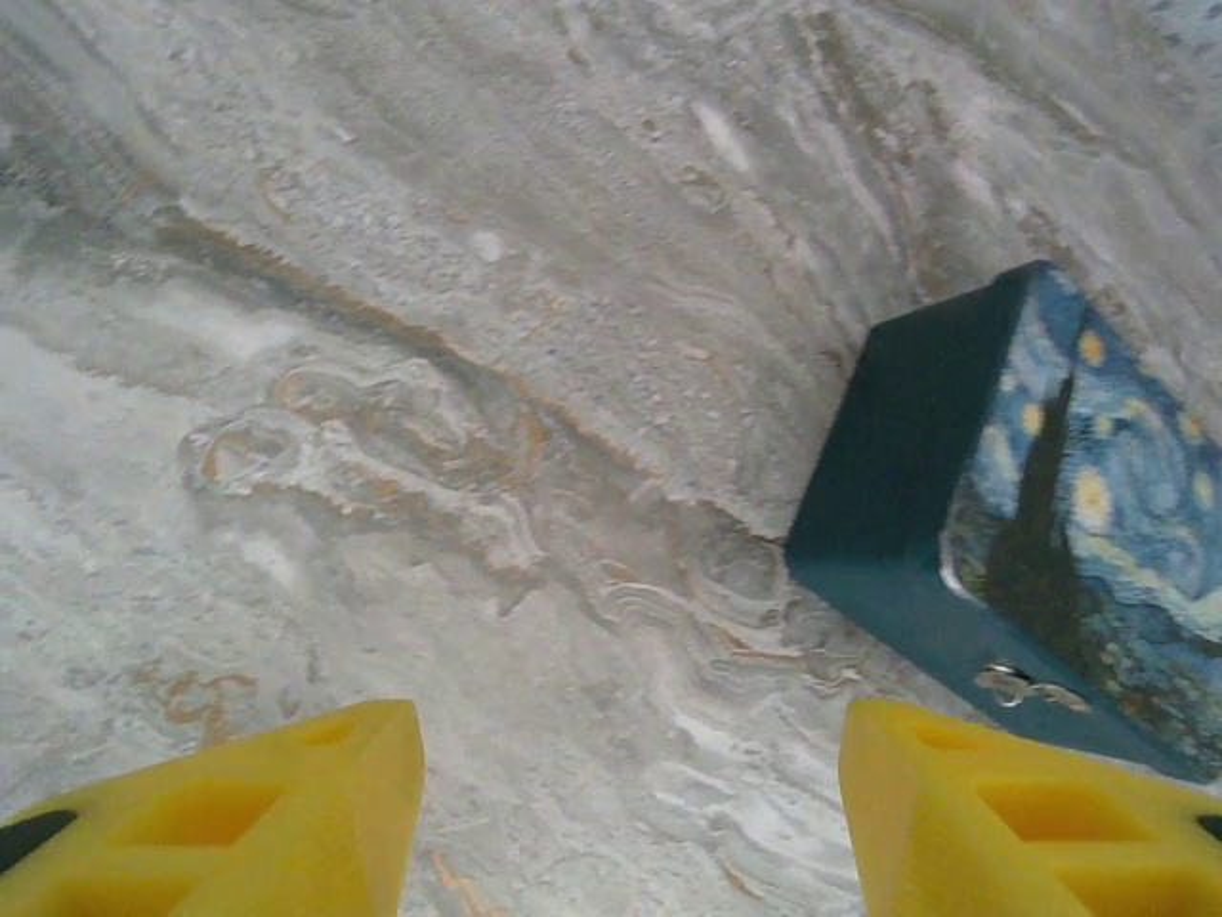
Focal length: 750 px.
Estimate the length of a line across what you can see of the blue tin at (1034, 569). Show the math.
True size ≈ 14.2 cm
Edges: (951, 687), (1164, 386)
Apparent size = √((1164 − 951)² + (687 − 386)²) = 369 px
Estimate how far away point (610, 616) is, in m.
0.247
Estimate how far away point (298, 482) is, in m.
0.206
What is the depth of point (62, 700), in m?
0.175
